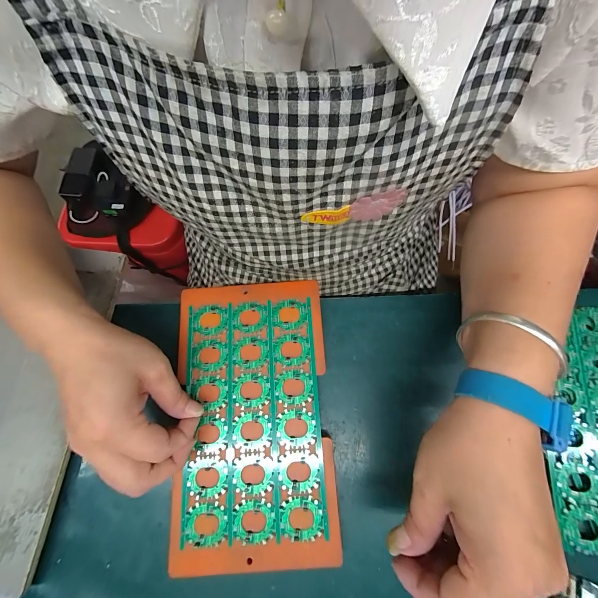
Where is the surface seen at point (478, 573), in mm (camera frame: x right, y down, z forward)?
(87, 133, 133)

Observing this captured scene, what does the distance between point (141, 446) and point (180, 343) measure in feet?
0.322

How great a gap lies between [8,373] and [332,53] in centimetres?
37.0

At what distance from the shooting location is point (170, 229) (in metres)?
0.631

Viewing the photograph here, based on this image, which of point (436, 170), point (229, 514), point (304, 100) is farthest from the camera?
point (229, 514)

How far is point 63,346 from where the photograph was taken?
0.618ft

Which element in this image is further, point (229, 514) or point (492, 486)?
point (229, 514)

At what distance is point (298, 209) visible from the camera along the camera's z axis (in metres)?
0.186

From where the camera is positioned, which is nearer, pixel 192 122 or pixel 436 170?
pixel 192 122

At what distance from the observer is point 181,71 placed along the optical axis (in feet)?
0.423

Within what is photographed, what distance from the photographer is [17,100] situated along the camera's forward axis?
0.192 meters

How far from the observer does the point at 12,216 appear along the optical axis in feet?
0.766

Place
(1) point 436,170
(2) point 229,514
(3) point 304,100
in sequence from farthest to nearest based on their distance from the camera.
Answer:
(2) point 229,514 > (1) point 436,170 > (3) point 304,100

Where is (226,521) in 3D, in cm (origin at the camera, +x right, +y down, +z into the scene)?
(-6.0, 18.3, 22.6)

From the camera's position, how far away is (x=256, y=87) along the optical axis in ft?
0.411

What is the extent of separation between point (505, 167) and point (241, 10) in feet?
0.791

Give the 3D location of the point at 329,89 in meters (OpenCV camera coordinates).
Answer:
(0.014, -0.094, 0.122)

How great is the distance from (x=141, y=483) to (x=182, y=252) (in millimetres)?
566

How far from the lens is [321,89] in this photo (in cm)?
12.3

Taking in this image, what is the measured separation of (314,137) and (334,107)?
0.62 inches

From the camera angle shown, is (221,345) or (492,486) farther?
(221,345)

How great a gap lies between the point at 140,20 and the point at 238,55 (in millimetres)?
45

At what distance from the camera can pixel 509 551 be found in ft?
0.427
